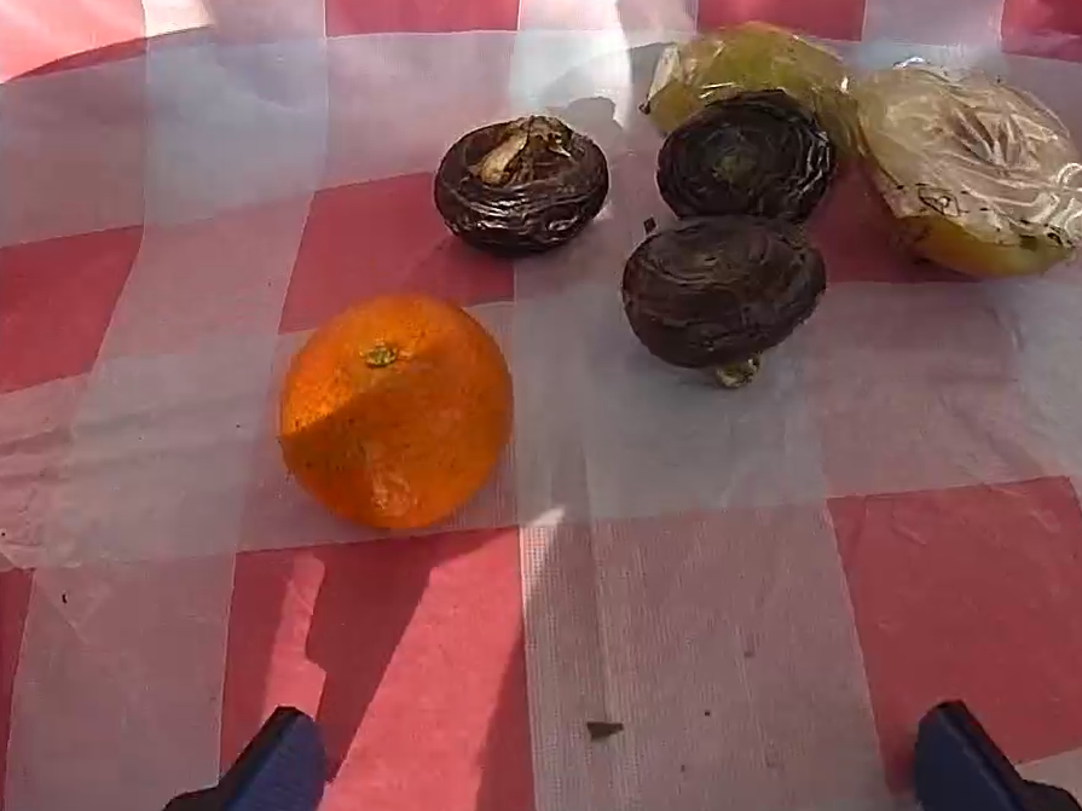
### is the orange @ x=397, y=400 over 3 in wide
No.

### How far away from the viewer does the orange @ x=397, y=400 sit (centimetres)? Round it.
I'd estimate 11 cm.

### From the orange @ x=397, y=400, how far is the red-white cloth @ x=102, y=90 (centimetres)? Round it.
Estimated: 17 cm.

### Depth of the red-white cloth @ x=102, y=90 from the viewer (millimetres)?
I'd estimate 155 mm.

